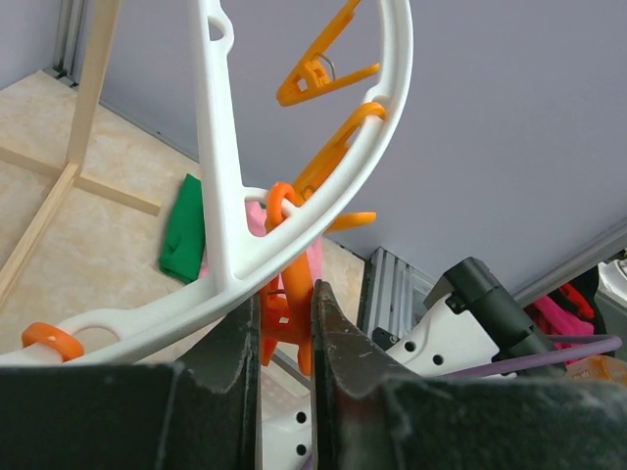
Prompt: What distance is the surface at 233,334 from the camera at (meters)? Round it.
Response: 0.09 meters.

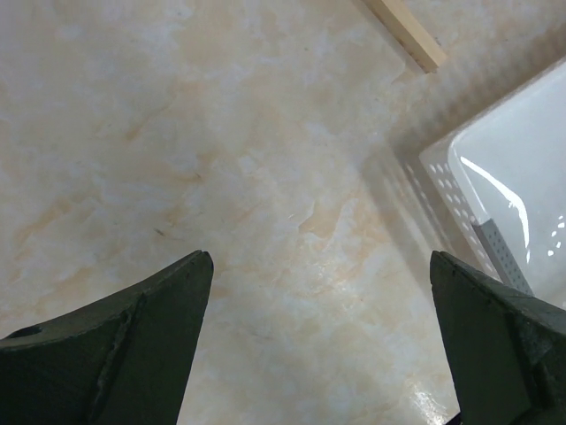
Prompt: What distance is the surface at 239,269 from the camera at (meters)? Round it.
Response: 0.33 meters.

